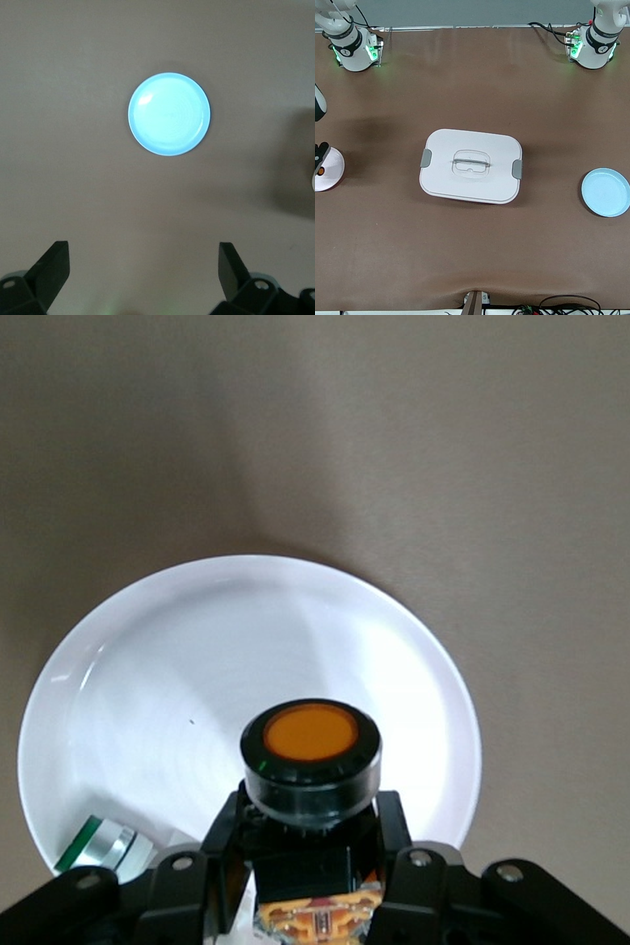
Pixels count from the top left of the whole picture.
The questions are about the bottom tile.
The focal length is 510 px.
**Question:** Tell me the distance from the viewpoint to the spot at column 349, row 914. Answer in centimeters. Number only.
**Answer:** 13.5

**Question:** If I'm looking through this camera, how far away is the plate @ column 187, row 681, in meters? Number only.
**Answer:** 0.212

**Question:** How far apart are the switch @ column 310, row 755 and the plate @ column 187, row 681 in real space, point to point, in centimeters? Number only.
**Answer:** 10.1

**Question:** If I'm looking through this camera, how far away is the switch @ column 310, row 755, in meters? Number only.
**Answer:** 0.125

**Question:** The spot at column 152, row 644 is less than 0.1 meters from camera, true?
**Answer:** no

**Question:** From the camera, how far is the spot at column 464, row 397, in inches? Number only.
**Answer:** 7.5

